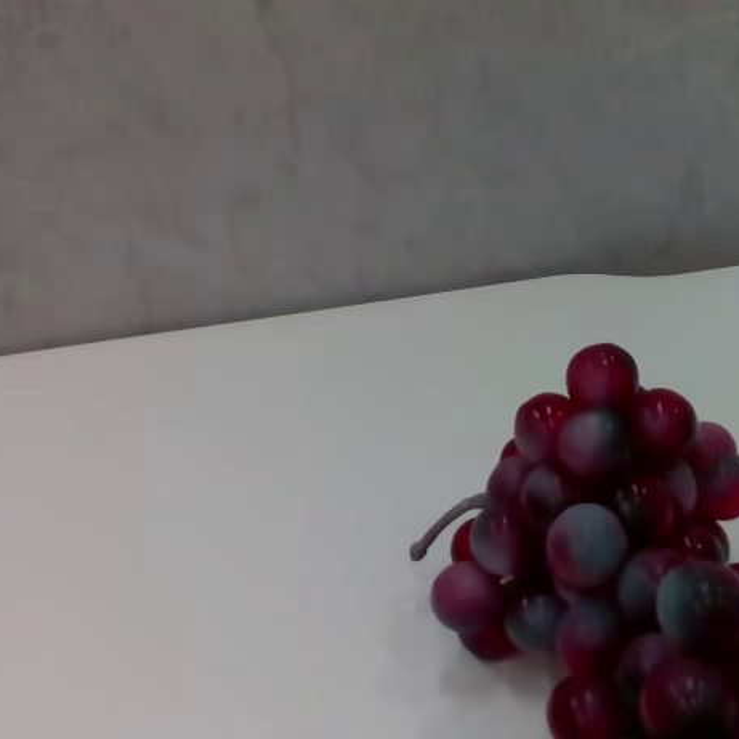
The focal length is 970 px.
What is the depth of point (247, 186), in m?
0.480
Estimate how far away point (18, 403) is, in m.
0.456
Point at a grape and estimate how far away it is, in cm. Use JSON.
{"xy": [587, 542], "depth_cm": 21.4}
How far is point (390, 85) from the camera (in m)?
0.463
